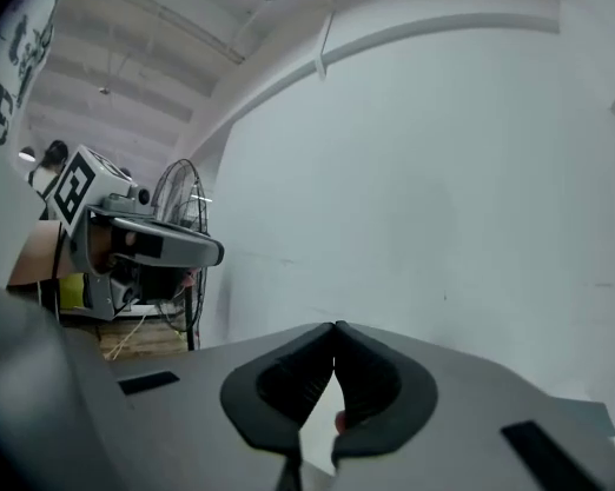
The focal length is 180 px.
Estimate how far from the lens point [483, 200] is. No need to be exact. 33 cm
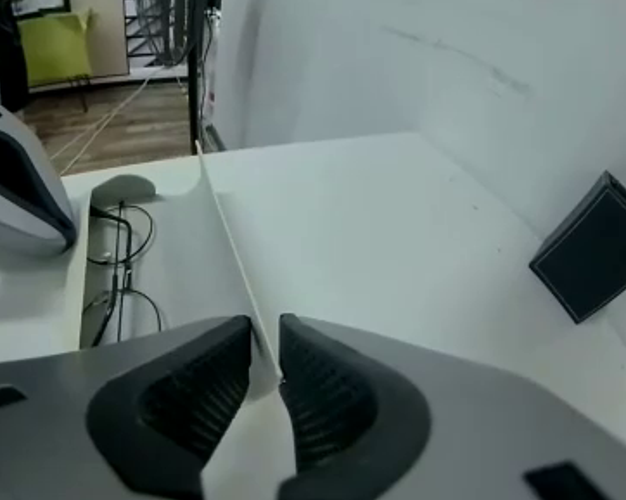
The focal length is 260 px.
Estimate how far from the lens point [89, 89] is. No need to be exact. 140 cm
